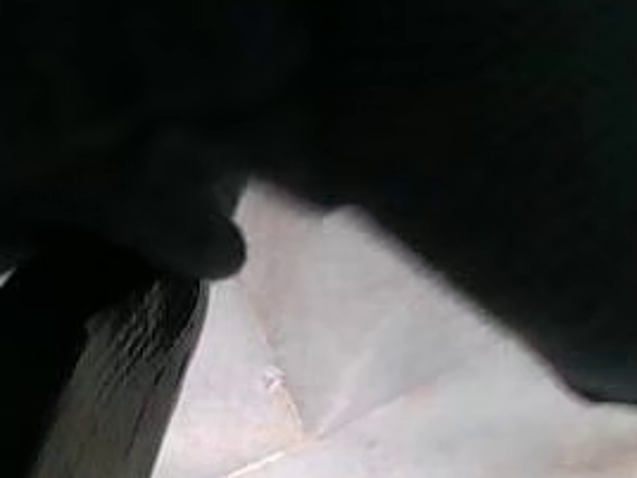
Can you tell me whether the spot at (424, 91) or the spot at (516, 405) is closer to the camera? The spot at (424, 91)
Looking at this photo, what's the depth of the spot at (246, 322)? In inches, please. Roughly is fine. 28 in
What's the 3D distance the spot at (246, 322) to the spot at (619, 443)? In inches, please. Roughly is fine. 13 in
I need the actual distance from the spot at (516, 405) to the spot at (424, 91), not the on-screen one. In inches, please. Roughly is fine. 29 in
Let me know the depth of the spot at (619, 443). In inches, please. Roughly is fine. 32 in
